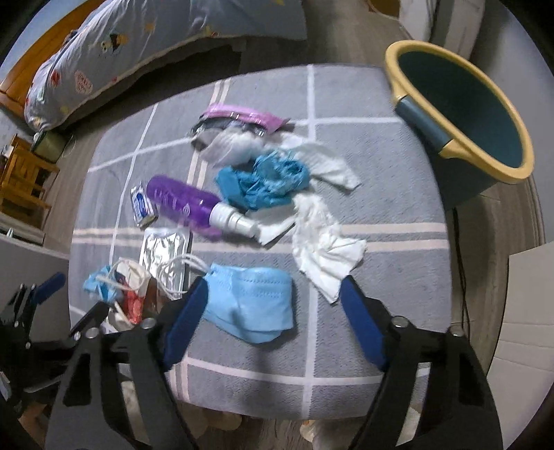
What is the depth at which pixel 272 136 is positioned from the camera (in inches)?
7.19

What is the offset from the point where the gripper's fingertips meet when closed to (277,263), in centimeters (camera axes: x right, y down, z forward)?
(0.1, -0.6, 4.3)

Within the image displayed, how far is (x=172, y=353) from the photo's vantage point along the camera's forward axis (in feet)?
0.209

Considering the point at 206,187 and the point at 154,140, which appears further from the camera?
the point at 154,140

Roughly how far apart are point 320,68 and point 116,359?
33.8 centimetres

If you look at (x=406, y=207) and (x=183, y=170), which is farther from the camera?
(x=183, y=170)

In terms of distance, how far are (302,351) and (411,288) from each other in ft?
0.331

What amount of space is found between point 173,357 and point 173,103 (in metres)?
0.332

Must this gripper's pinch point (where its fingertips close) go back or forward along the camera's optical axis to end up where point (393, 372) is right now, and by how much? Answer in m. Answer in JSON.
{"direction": "back", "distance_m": 0.083}

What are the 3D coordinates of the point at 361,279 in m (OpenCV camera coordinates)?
(0.068, 0.042, 0.153)

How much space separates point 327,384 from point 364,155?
0.667 feet

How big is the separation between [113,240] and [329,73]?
35.3 centimetres

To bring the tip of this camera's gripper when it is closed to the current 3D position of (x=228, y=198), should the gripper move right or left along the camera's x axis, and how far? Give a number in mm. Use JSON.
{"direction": "left", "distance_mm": 38}

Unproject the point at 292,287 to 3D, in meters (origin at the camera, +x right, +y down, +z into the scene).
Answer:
(0.015, 0.048, 0.164)

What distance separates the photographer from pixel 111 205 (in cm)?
23.6

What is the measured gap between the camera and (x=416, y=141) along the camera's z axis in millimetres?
169

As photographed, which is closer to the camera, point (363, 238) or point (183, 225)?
point (363, 238)

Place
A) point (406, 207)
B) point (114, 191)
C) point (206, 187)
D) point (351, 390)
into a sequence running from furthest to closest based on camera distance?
point (114, 191)
point (206, 187)
point (406, 207)
point (351, 390)

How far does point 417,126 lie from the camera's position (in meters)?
0.161

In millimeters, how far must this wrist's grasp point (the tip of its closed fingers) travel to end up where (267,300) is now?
18

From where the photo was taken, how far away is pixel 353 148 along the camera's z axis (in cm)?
18.3

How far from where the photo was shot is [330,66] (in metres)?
0.220

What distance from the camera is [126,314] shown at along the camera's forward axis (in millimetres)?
146

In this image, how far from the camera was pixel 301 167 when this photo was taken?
0.164 m

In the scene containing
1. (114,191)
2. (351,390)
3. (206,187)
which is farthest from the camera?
(114,191)

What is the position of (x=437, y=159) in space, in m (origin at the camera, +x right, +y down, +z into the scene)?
(0.165, -0.068, 0.161)

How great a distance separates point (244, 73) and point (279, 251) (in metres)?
0.633
